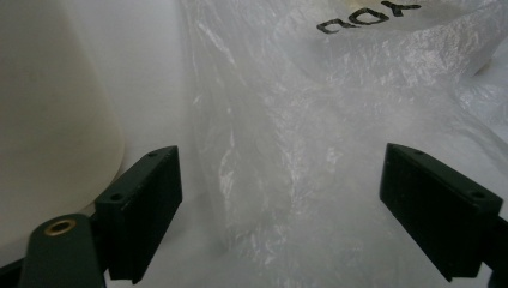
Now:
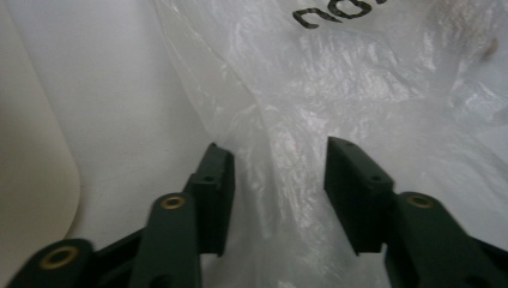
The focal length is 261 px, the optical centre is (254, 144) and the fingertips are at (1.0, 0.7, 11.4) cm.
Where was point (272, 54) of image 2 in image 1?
[297, 56]
